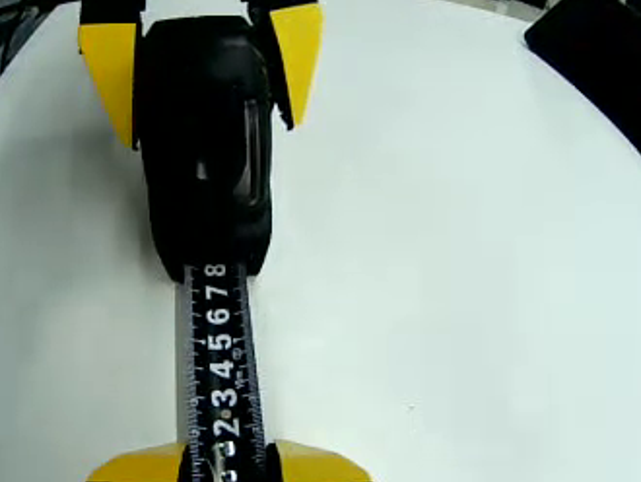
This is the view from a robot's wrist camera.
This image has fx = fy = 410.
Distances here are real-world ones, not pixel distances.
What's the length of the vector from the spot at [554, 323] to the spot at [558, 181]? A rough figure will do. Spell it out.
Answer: five inches
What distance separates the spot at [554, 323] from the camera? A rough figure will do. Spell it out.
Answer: seven inches
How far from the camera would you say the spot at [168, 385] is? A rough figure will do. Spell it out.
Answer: five inches
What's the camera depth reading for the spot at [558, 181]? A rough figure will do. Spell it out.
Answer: ten inches
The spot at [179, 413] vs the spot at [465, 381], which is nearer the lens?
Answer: the spot at [179, 413]
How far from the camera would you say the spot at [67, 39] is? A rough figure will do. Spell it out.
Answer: eleven inches
